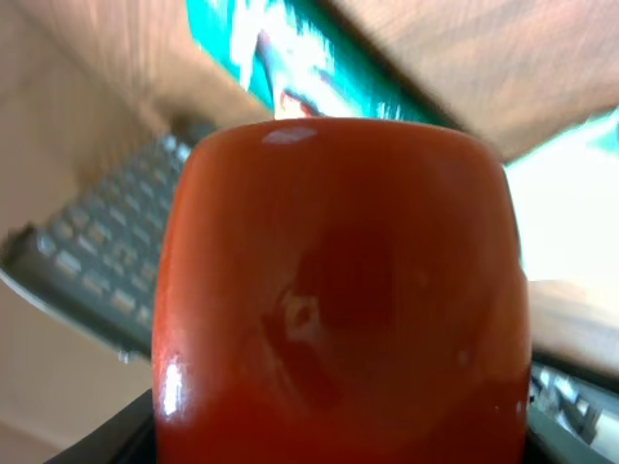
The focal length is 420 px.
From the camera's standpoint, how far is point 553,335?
1.217 feet

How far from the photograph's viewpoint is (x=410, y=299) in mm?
59

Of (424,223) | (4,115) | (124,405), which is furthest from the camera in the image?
(124,405)

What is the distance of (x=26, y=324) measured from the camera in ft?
2.636

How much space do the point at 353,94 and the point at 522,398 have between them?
0.214 meters

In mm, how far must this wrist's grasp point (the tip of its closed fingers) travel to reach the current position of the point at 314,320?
42

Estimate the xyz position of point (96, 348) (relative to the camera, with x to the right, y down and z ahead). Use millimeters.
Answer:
(-430, 236, 868)

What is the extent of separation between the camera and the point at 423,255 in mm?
61

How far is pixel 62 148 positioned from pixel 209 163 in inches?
33.36

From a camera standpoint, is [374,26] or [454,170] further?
[374,26]

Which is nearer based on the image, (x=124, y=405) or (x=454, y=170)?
(x=454, y=170)

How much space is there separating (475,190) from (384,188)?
0.016m

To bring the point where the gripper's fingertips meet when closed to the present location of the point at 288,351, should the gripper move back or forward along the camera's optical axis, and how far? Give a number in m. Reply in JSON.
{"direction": "back", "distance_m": 0.036}

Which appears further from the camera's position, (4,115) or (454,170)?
(4,115)

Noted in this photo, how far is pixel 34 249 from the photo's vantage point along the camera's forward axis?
46.4cm

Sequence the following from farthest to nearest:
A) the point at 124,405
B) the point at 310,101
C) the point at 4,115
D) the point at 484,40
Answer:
the point at 124,405 > the point at 4,115 > the point at 310,101 > the point at 484,40

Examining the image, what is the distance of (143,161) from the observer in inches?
20.41

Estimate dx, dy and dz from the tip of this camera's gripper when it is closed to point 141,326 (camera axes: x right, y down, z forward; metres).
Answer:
(-0.200, 0.076, 0.403)

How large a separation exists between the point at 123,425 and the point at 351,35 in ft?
0.718

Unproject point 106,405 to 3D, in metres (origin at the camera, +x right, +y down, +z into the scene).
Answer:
(-0.425, 0.364, 0.899)

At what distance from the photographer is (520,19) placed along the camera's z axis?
0.157 metres

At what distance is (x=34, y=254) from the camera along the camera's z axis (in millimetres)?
458

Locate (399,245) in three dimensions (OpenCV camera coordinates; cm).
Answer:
(1.3, 0.2, 6.1)

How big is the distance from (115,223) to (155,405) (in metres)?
0.462

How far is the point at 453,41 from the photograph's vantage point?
187 millimetres

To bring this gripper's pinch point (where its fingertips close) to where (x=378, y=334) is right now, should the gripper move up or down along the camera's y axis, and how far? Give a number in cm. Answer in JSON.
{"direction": "up", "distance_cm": 2.0}
